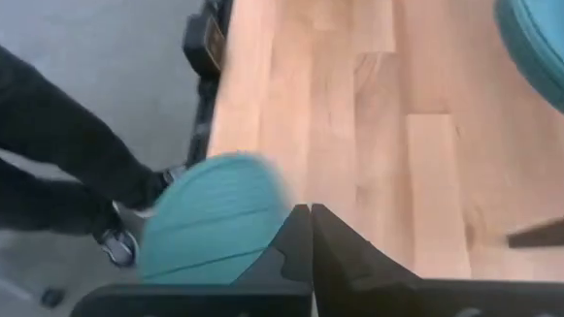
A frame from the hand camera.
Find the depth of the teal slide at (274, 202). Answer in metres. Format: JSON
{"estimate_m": 0.223}
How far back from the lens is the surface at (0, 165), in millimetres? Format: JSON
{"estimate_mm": 638}
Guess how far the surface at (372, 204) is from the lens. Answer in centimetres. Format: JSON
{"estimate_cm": 29.1}
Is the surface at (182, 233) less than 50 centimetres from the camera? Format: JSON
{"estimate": true}
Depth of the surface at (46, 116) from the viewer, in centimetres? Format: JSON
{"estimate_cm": 66.6}
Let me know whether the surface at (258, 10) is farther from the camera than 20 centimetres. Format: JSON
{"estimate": true}
